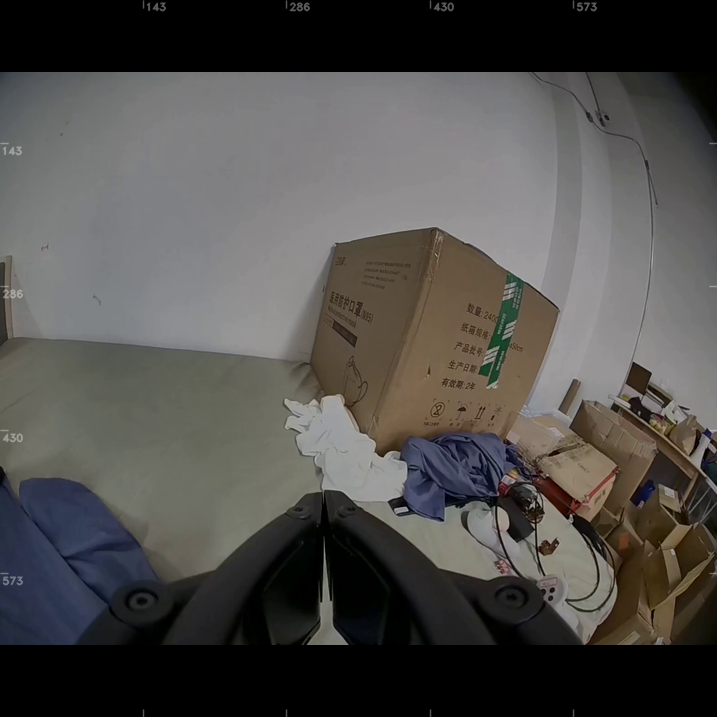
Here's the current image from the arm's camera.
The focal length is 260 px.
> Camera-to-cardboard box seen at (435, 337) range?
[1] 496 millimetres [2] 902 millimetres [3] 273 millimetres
[1]
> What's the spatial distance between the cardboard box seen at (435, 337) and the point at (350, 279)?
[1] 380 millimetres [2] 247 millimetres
[1]
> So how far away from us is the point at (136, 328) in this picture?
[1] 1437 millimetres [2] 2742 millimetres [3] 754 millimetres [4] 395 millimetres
[3]
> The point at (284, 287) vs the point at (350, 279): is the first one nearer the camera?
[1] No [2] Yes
[1]
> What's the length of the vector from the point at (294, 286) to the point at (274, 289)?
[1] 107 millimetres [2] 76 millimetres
[2]
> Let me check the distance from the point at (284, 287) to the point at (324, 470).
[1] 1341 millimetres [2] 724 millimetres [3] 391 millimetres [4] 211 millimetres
[2]
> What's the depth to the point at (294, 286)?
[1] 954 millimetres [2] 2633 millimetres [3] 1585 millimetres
[1]
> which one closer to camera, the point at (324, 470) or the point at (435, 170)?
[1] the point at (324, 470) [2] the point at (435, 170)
[1]
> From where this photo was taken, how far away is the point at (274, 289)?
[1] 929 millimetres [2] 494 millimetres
[1]
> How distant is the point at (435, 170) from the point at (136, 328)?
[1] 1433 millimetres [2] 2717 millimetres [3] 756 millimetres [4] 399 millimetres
[1]
